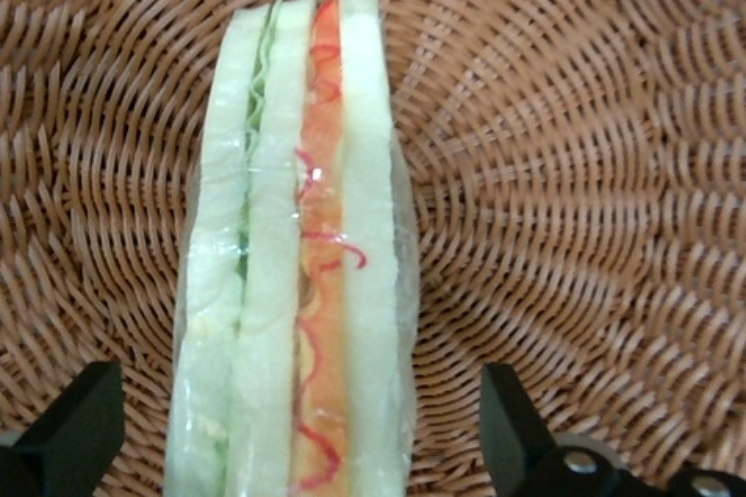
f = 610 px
Is the reddish-brown wicker basket @ x=599, y=108 left or right of the robot hand? right
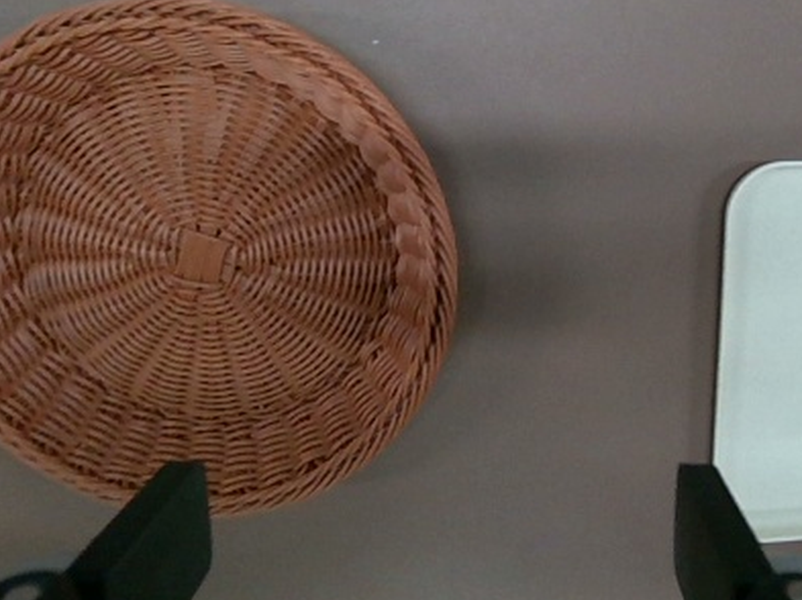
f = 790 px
Is the reddish-brown wicker basket @ x=176, y=250 left or right of the robot hand? left
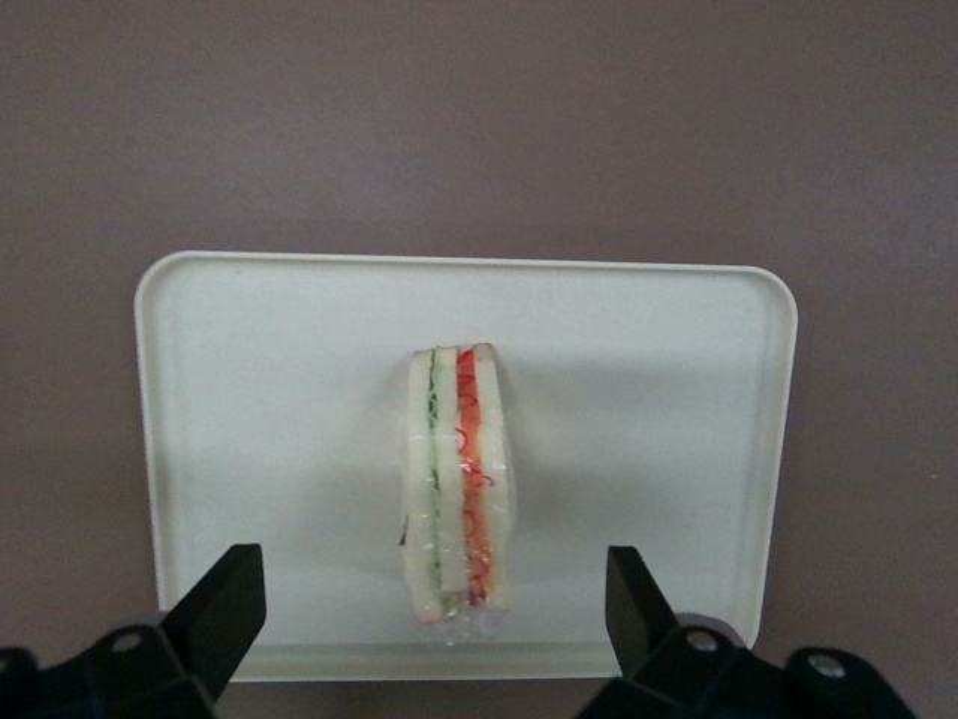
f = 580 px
Is the smooth matt tray @ x=268, y=390 left or right of the robot hand? left
